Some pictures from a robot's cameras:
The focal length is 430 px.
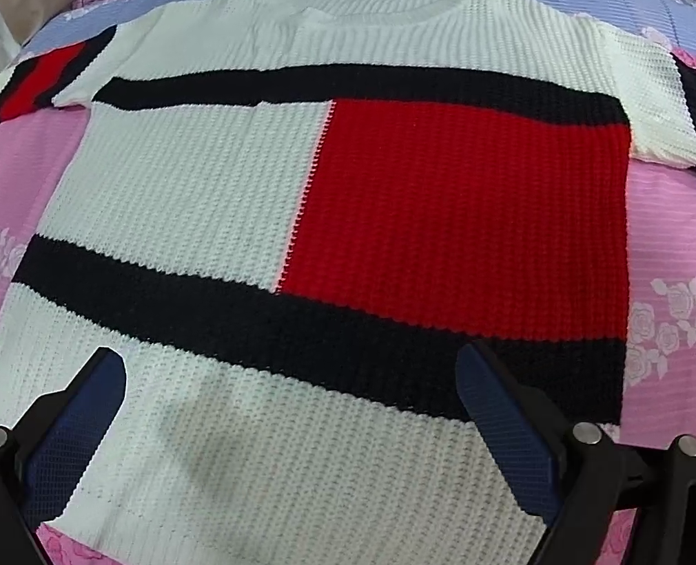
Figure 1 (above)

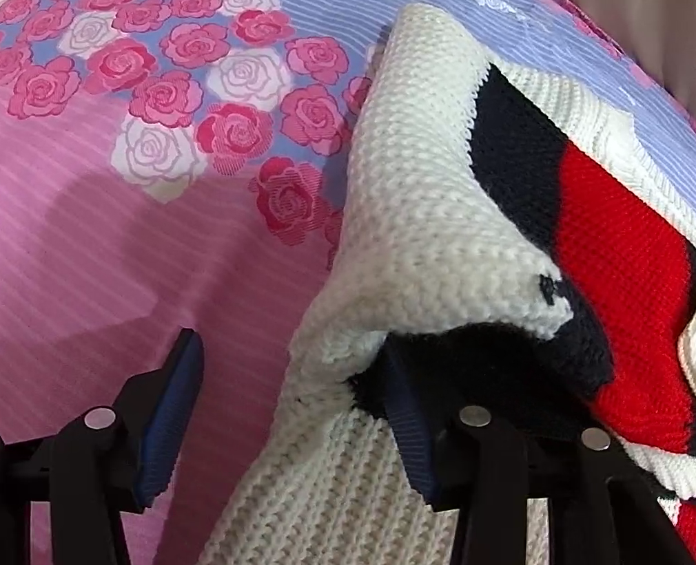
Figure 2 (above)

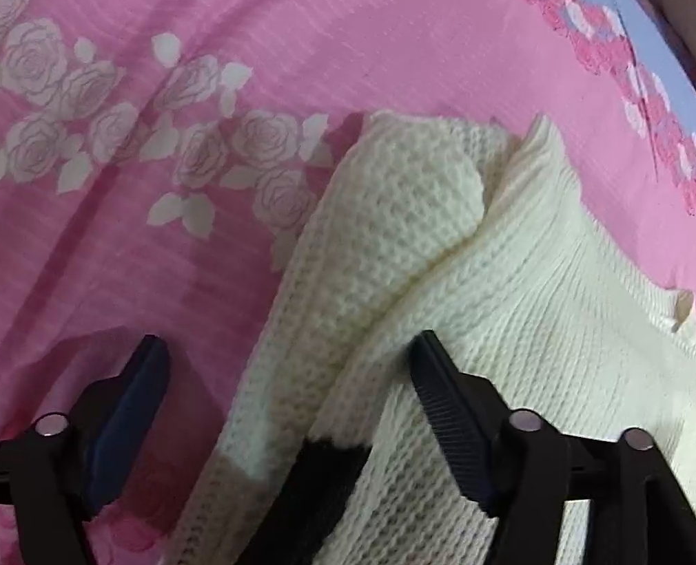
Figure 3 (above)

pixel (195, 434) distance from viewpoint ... 4.5 inches
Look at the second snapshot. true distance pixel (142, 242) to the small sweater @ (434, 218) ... 3.5 inches
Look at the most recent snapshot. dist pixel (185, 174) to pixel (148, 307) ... 1.6 inches
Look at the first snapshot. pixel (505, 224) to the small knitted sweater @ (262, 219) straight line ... 6.0 inches
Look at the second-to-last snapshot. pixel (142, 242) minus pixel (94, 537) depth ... 3.0 inches
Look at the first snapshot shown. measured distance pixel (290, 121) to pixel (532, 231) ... 7.4 inches
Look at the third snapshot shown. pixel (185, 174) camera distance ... 4.7 inches
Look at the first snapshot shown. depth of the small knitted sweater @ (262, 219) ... 10.3 inches
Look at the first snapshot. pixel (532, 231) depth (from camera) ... 9.5 inches
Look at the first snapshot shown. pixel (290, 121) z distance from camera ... 11.7 inches
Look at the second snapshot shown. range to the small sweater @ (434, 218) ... 3.9 inches
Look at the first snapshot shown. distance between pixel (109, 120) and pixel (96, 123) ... 0.6 inches
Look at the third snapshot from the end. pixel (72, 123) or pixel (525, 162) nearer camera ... pixel (525, 162)
